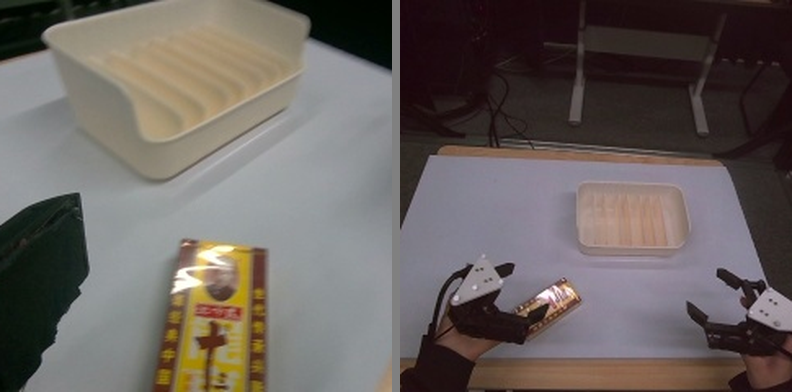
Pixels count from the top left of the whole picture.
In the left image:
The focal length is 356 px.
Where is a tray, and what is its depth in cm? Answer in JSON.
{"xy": [182, 74], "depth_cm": 33.1}
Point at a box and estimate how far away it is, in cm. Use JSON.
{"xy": [215, 326], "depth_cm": 20.0}
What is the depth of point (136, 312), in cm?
22.6
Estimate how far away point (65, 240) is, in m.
0.076
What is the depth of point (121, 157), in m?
0.312
